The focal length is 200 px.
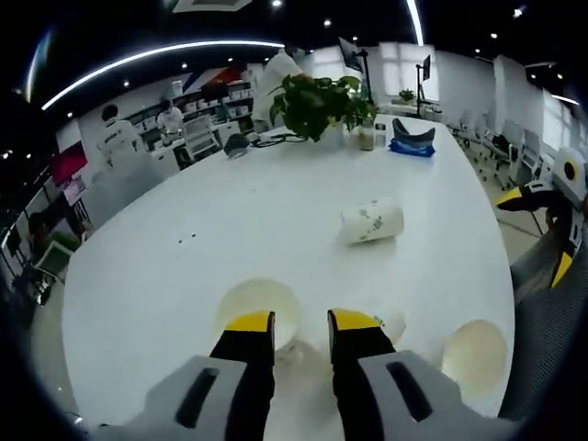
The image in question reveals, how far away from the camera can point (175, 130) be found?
2895 mm

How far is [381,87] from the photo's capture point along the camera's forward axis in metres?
3.843

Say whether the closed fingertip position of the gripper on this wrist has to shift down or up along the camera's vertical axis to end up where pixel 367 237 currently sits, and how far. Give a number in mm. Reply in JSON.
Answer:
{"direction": "up", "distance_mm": 25}

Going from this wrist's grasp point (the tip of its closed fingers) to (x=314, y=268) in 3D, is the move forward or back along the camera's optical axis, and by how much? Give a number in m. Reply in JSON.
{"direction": "forward", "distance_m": 0.147}

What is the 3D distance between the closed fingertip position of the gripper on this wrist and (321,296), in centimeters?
12.2

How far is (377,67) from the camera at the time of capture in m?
3.591

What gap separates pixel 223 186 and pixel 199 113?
5.058 metres

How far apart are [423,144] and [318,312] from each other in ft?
2.149

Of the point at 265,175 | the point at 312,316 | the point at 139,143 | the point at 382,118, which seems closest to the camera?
the point at 312,316

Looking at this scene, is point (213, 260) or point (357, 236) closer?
point (357, 236)

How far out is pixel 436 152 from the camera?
612 millimetres

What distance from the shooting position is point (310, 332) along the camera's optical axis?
195 mm

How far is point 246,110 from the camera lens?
16.260ft

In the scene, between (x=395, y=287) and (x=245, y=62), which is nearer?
(x=395, y=287)

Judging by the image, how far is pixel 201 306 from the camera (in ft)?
0.771

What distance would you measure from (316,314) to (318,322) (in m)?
0.010

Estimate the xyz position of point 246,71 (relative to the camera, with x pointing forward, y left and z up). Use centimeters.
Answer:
(476.2, 167.4, 483.1)

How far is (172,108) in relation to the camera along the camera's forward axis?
2.791 meters

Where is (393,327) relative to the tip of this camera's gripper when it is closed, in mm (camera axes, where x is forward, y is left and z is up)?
(12, -86, -43)

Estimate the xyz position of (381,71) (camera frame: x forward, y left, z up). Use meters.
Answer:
(3.590, -2.171, 3.879)

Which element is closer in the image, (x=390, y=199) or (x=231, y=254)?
(x=390, y=199)

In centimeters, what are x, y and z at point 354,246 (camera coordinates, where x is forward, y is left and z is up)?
(29.5, -8.8, -4.1)

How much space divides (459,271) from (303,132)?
63.4 cm

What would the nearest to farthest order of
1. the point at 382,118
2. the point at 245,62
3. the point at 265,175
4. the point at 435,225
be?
the point at 435,225, the point at 265,175, the point at 382,118, the point at 245,62

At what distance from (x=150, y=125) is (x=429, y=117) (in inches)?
226.60

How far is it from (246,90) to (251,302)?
6.284 m

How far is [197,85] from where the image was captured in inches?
155.18
